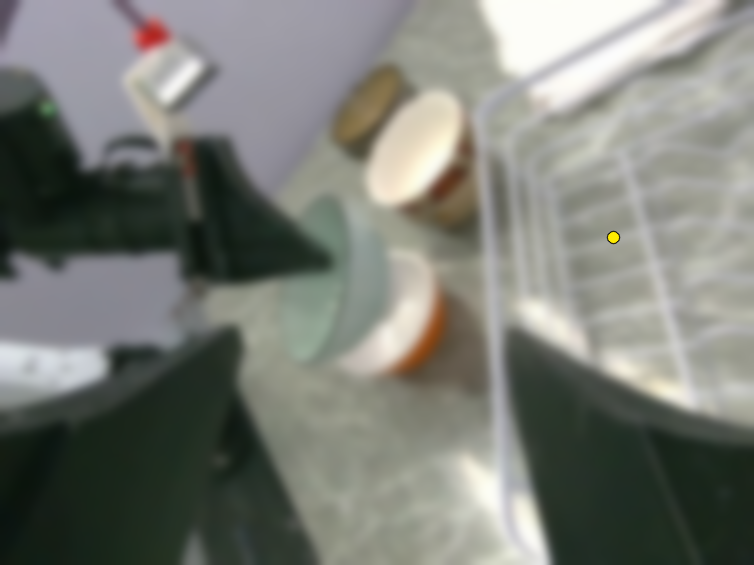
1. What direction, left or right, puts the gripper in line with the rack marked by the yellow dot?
right
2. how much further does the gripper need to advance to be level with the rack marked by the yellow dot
17.9 cm
